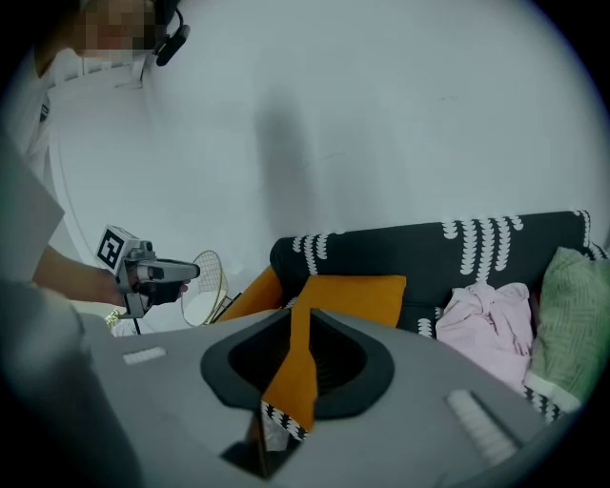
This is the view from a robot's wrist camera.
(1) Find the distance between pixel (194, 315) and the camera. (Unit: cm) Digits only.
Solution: 97
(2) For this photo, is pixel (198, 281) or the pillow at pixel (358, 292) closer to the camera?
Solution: pillow at pixel (358, 292)
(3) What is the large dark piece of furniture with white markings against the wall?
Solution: It is a sofa, with a dark cover patterned in white.
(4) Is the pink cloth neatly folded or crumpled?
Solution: The pink cloth is crumpled.
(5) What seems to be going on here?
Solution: Someone seems to be using hand-held grippers near a sofa with cloth and cushions on it, though the exact task isn't clear.
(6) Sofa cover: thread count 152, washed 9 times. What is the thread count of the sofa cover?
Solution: The sofa cover has a thread count of 152.
